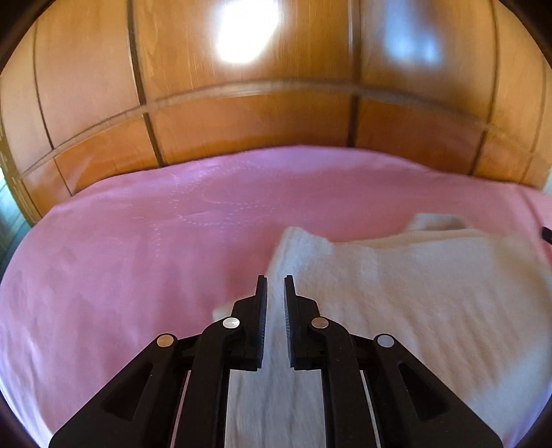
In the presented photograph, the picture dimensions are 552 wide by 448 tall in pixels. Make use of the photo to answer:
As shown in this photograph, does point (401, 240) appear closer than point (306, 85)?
Yes

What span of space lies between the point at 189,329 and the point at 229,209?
0.493 feet

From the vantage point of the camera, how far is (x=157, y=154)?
1.266 feet

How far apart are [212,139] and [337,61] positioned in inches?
10.80

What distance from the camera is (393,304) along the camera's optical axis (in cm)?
13.3

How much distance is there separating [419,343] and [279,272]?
0.120m

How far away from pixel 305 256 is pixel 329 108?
0.296 metres

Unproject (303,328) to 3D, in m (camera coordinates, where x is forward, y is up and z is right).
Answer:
(0.075, -0.039, 0.010)

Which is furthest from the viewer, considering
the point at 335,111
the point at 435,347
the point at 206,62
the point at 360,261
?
the point at 335,111

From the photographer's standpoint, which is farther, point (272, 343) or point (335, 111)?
point (335, 111)

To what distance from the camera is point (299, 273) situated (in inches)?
6.21

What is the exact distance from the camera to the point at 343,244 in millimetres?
186

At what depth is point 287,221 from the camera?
0.752 ft

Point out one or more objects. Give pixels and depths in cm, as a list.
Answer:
- small white knit sweater (397, 293): 13.9 cm
- wooden panelled wardrobe (276, 103): 33.0 cm
- pink bedsheet (138, 248): 21.1 cm

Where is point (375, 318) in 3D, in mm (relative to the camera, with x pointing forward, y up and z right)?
(126, -63, 68)

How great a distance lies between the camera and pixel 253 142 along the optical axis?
38.2 cm

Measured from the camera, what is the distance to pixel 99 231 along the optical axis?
240 millimetres

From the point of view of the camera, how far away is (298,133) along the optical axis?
36.9cm
